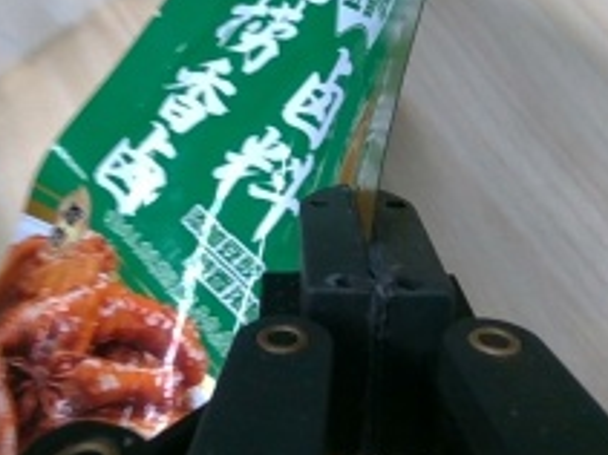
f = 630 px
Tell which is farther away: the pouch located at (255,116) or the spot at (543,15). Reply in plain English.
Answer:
That's the spot at (543,15).
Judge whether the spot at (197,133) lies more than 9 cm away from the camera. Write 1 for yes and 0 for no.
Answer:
1
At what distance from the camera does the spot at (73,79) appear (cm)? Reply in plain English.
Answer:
Looks like 24.6 cm.
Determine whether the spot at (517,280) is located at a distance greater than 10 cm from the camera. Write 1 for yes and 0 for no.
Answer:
1
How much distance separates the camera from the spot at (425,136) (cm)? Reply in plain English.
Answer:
Its depth is about 20.3 cm.
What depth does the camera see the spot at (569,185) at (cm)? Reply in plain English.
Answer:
It's about 18.7 cm away.
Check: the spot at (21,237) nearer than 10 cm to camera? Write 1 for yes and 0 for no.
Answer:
0
